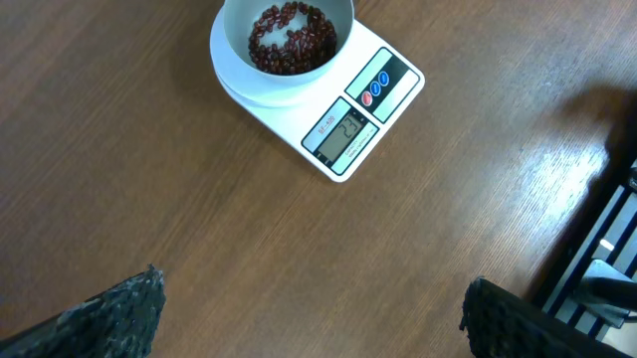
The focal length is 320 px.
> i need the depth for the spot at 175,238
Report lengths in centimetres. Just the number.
35.0
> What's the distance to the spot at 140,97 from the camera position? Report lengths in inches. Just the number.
14.8
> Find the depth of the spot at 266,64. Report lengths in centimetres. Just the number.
32.9
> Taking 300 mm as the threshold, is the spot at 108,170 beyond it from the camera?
yep
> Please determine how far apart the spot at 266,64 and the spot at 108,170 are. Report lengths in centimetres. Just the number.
21.6
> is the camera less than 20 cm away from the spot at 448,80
nope
